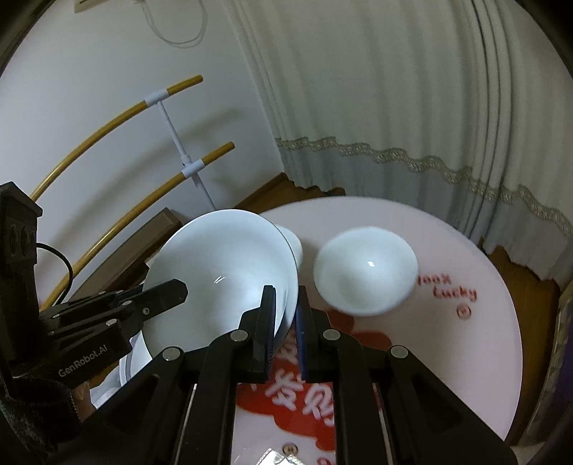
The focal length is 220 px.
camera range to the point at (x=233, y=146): 1192 millimeters.
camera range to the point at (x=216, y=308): 166 millimeters.
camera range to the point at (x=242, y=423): 179 millimeters.
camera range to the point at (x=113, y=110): 873 millimeters.
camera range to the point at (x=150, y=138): 1102 millimeters.
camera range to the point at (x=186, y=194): 1433 millimeters.
